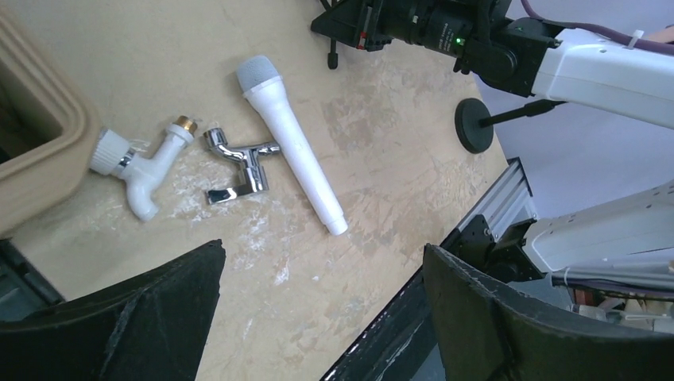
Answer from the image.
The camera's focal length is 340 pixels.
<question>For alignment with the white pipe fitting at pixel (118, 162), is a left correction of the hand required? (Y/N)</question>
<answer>Y</answer>
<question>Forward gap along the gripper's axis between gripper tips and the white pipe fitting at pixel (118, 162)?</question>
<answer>I'd say 137 mm.</answer>
